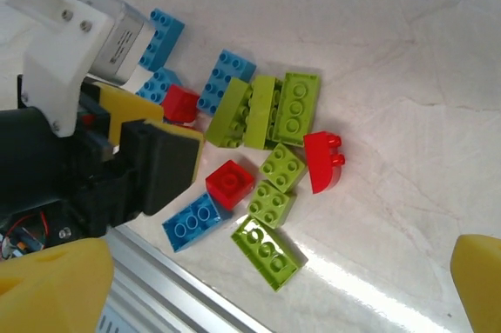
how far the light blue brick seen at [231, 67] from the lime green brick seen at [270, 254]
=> 17.5 centimeters
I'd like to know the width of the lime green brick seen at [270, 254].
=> 3.5 centimeters
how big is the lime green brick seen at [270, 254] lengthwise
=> 6.3 centimeters
